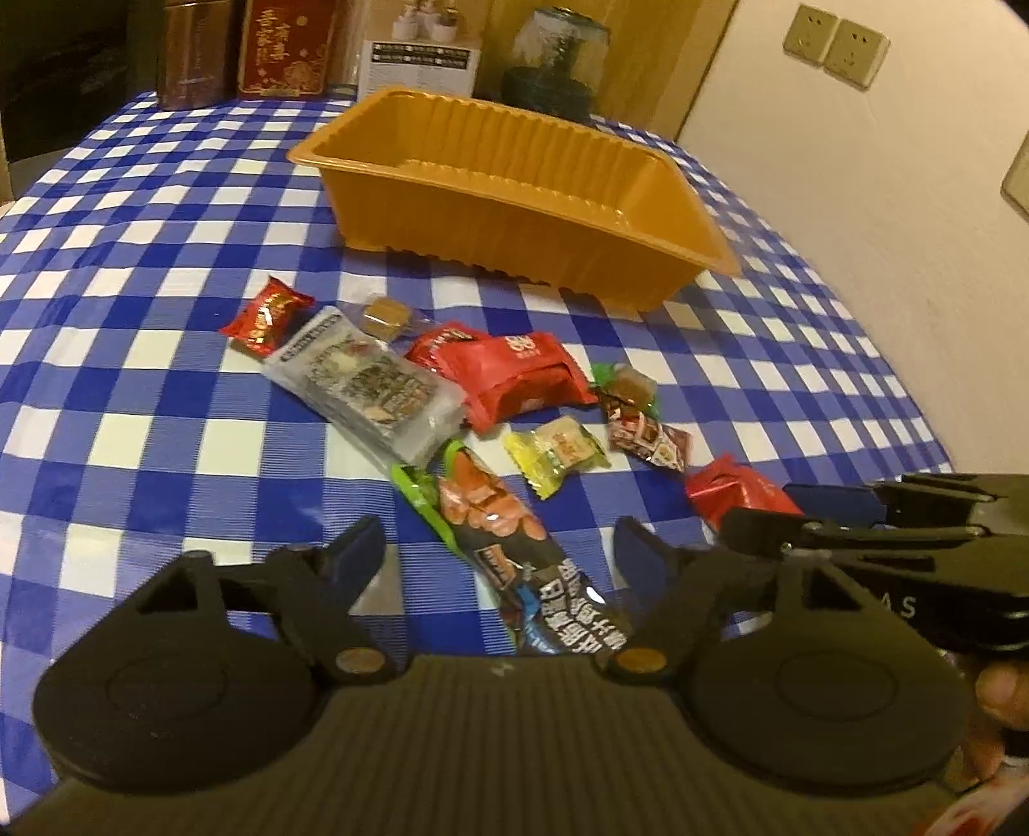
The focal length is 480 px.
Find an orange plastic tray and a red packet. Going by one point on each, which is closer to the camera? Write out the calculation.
Orange plastic tray: at (630, 236), depth ~ 24.1 cm
Red packet: at (505, 375), depth ~ 21.0 cm
Comparison: 21.0 < 24.1
Answer: red packet
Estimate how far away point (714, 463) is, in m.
0.207
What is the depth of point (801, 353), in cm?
34.4
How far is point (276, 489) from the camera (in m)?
0.170
